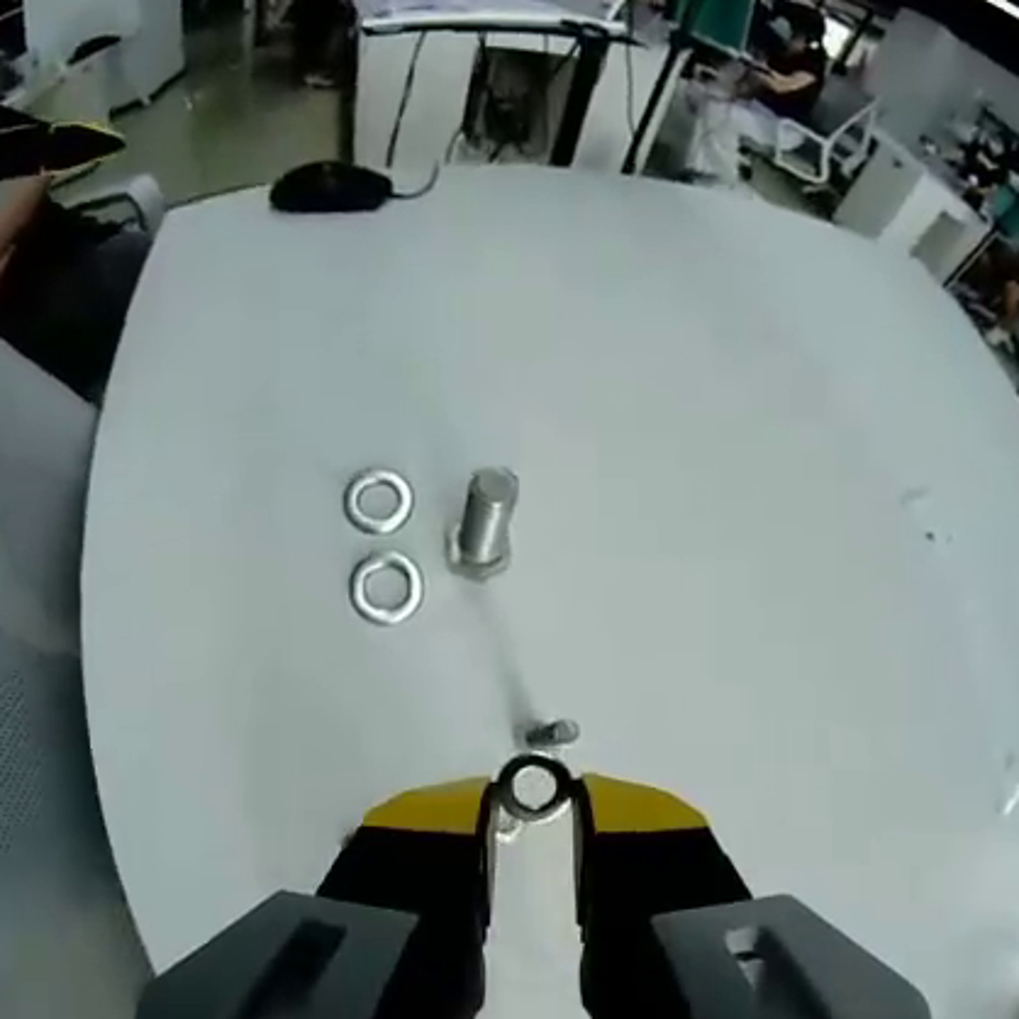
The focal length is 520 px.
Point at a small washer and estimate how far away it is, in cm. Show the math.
Location: (379, 479)
Edge pixels: (344, 502), (413, 502)
Span in pixels = 413 - 344 = 69 px
Real span ~ 3.6 cm
Distance = focal length * real span / span in pixels = 520 * 3.6 / 69 = 27.1 cm
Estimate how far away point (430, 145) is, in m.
1.515
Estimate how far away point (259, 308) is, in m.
0.301
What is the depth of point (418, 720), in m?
0.221
